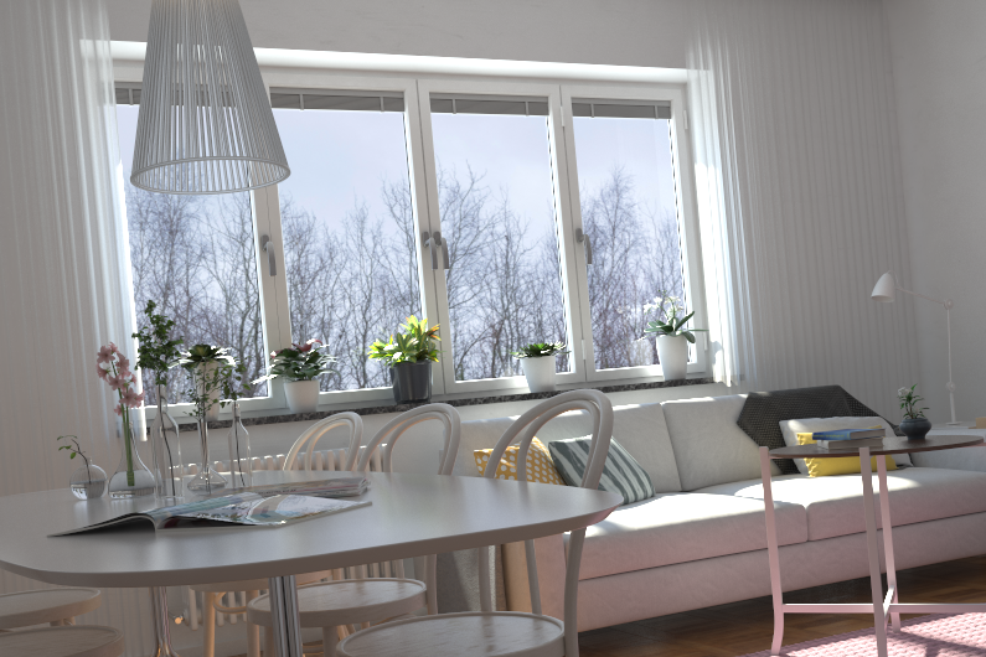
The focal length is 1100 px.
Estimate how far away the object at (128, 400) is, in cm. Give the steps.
Endpoints: (114, 343), (128, 495)
Real span ≈ 34.0 cm
Span in the image = √((128 - 114)² + (495 - 343)²) = 153 px
Distance from the camera = focal length × real span / span in the image = 1100 × 34.0 / 153 = 244.4 cm
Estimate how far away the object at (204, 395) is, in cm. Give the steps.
Endpoints: (203, 344), (196, 491)
Real span ≈ 30.5 cm
Span in the image = √((203 - 196)² + (491 - 344)²) = 147 px
Distance from the camera = focal length × real span / span in the image = 1100 × 30.5 / 147 = 228.2 cm
